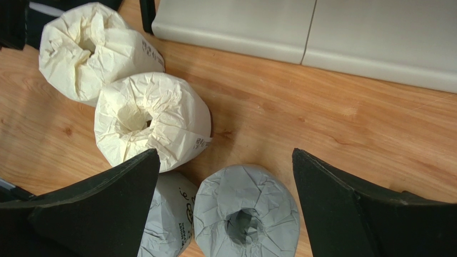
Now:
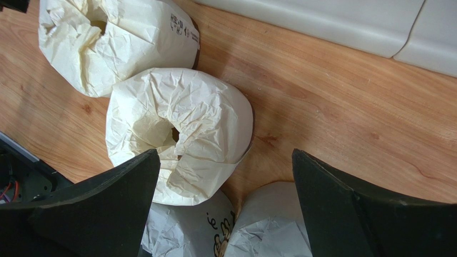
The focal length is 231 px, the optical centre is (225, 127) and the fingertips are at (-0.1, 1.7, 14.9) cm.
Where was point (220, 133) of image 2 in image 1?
[182, 108]
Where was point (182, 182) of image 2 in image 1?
[156, 144]
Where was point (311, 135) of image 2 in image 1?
[256, 125]
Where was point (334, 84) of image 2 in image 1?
[267, 86]
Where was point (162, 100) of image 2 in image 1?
[139, 93]
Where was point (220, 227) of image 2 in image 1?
[191, 200]
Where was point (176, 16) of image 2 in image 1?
[146, 43]
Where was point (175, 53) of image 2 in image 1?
[146, 68]
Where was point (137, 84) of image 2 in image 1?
[120, 84]
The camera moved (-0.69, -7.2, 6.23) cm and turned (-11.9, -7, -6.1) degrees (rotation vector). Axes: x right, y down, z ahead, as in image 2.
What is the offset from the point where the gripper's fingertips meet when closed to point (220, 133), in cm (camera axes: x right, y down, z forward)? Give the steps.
Match in image 1: (182, 108)
Lens distortion: small
With the camera's turn undone = (182, 108) rotated by (11.9, 7, 6.1) degrees = (214, 56)
Disparity in y = 56 - 133 = -77 px
Pixels from centre = 56 - 127 = -71 px
Depth = (focal length · move down - pixels from centre · move ahead) / disparity = (231 · (-7.2) - (-71) · 6.23) / (-77) = (-1663.2 - (-442.33)) / (-77) = -1220.87 / (-77) = 15.9 cm
Right of the camera = (x - centre x) · depth / focal length = (220 - 225) · 15.9 / 231 = -0.3 cm
Down from the camera = (y - centre y) · depth / focal length = (133 - 127) · 15.9 / 231 = 0.4 cm
Offset = (right, down, depth) - fingertips = (-0.3, 0.4, 15.9) - (-0.1, 1.7, 14.9) = (-0.2, -1.3, 1.0) cm
Between the fingers? no
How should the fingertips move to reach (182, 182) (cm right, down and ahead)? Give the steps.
Match in image 1: (156, 144)
Lens distortion: small
With the camera's turn undone = (156, 144) rotated by (11.9, 7, 6.1) degrees = (187, 90)
Disparity in y = 90 - 182 = -92 px
Pixels from centre = 90 - 127 = -37 px
Depth = (focal length · move down - pixels from centre · move ahead) / disparity = (231 · (-7.2) - (-37) · 6.23) / (-92) = (-1663.2 - (-230.51)) / (-92) = -1432.69 / (-92) = 15.6 cm
Right of the camera = (x - centre x) · depth / focal length = (182 - 225) · 15.6 / 231 = -2.9 cm
Down from the camera = (y - centre y) · depth / focal length = (182 - 127) · 15.6 / 231 = 3.7 cm
Offset = (right, down, depth) - fingertips = (-2.9, 3.7, 15.6) - (-0.1, 1.7, 14.9) = (-2.8, 2.0, 0.7) cm
Between the fingers? maybe
